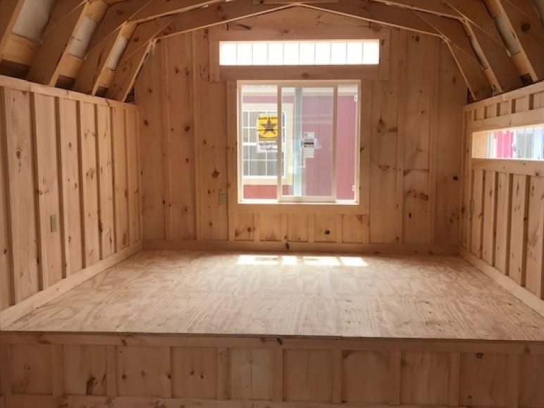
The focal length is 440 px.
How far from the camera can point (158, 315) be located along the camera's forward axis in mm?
2986

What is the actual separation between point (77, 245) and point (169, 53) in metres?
2.29

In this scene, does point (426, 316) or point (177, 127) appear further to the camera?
point (177, 127)

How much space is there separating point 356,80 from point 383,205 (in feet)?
4.47

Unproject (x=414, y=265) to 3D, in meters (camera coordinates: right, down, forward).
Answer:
(1.40, 0.60, 4.29)

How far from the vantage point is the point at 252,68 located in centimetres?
471

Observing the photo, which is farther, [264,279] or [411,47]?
[411,47]

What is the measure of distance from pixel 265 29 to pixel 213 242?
2.37 m

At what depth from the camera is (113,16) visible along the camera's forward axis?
373cm

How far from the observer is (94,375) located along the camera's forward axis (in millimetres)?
2739

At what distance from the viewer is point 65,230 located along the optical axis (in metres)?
3.51

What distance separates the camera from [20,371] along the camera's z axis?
9.10 ft

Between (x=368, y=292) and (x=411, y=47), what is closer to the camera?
(x=368, y=292)

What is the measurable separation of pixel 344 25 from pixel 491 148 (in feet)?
6.34

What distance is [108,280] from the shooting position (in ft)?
12.6

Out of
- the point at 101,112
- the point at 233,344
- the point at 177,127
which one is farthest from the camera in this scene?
the point at 177,127

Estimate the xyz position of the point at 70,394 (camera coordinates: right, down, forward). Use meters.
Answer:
(-1.23, 1.17, 2.76)

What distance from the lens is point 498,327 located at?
269cm

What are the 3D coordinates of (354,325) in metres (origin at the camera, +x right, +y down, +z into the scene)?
(0.52, 0.77, 2.76)

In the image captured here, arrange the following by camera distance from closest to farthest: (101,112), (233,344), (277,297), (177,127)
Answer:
(233,344) → (277,297) → (101,112) → (177,127)

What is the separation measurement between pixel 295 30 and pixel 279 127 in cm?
101

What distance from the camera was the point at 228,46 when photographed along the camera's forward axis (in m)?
4.83

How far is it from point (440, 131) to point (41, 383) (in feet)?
13.6
